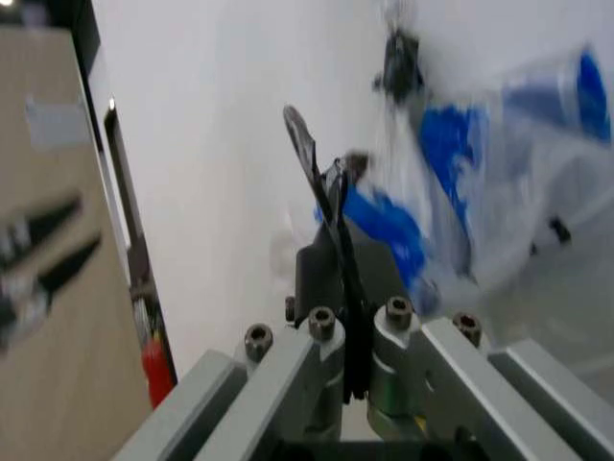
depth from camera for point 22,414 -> Approx. 154.0 cm
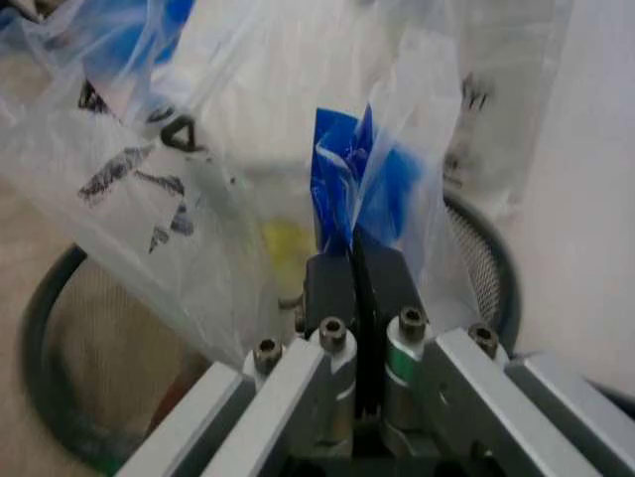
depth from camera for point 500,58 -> Approx. 35.7 cm
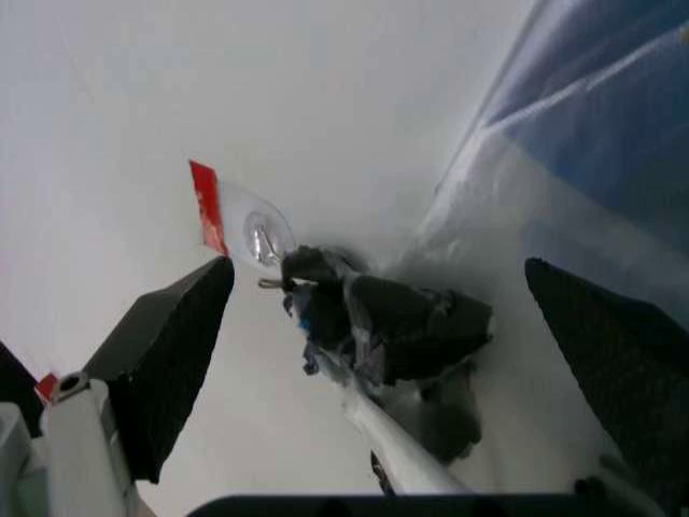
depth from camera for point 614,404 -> Approx. 8.6 cm
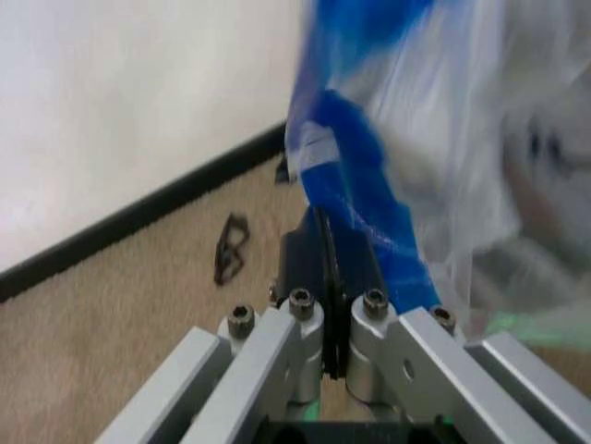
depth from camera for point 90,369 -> Approx. 48.7 cm
